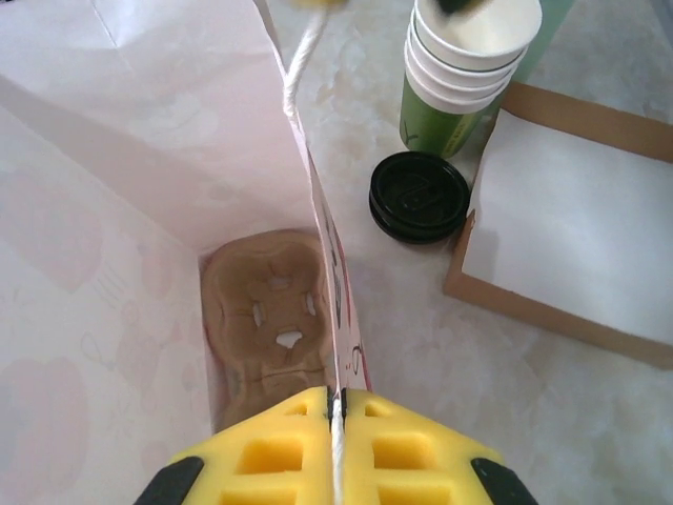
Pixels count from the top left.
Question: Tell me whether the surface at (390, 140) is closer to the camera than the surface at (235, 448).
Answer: No

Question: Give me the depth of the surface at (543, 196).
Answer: 39.6 cm

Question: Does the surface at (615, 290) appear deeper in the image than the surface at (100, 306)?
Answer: Yes

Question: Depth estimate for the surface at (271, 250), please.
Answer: 32.4 cm

